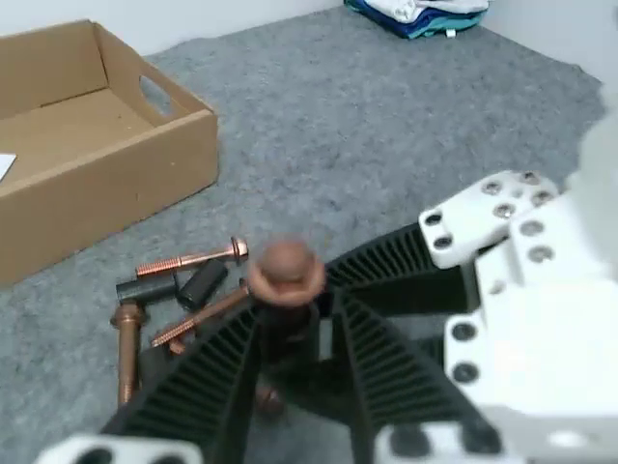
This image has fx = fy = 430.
Which object, the spot at column 321, row 232 or the spot at column 26, row 403, has more distance to the camera? Reply in plain English.

The spot at column 321, row 232 is farther.

Checking: how far is the spot at column 600, row 369 from my camera right now? Round it. Reply in plain English.

I'd estimate 3 inches.

Of the two, the spot at column 322, row 188 and the spot at column 546, row 320, which one is farther back? Reply in plain English.

The farther one is the spot at column 322, row 188.

Check whether the distance from the camera to the spot at column 256, row 74 is below 40 inches. True or false?

true

Give the depth of the spot at column 585, row 45 relative to the camera. Round it. Reply in plain English.

23 inches, roughly.

Roughly how far is the spot at column 321, row 232 from the spot at column 600, row 369 in the actual scene? Round it. Reply in plain English.

My estimate is 10 inches.

